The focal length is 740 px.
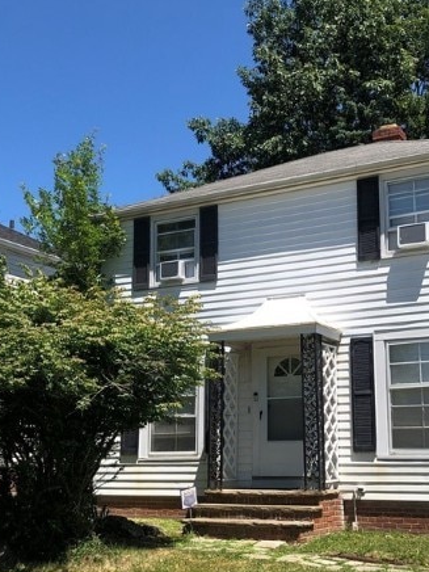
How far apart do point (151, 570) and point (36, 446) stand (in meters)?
2.14

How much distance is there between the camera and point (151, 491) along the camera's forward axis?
12475 mm

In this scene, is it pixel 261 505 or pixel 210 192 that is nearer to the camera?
pixel 261 505

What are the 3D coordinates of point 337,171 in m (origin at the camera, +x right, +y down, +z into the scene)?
(2.00, -1.85, 12.07)

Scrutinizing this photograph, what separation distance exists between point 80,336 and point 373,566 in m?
4.00

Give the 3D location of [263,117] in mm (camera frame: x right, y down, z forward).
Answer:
(1646, -5644, 25347)

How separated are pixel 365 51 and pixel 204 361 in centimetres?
1799

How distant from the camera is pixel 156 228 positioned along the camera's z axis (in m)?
13.9

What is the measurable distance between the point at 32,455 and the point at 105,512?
146cm

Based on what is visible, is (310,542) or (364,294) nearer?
(310,542)

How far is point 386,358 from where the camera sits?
11.1 metres

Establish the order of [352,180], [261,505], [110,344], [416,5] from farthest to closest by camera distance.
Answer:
[416,5] > [352,180] > [261,505] > [110,344]

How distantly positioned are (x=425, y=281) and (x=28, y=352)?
618 centimetres

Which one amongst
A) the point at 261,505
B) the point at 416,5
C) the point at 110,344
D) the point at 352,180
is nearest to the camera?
the point at 110,344

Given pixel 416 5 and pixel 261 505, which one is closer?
pixel 261 505

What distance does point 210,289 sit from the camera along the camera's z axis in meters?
13.0

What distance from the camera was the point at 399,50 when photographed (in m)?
24.9

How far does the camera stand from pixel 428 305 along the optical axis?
10977 millimetres

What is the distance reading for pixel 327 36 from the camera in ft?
83.5

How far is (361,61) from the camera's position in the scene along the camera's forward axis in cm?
2499

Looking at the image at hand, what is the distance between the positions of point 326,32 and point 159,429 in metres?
17.4

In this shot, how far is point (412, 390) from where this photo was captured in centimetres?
1084

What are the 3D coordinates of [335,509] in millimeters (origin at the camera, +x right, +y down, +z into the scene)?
(1737, 3223, 10478)
